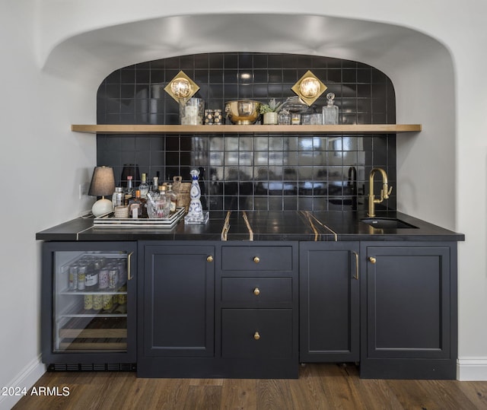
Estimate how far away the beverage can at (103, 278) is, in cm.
188.2
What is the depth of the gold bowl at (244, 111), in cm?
226.4
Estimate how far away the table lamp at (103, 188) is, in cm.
222.5
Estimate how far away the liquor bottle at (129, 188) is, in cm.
230.9
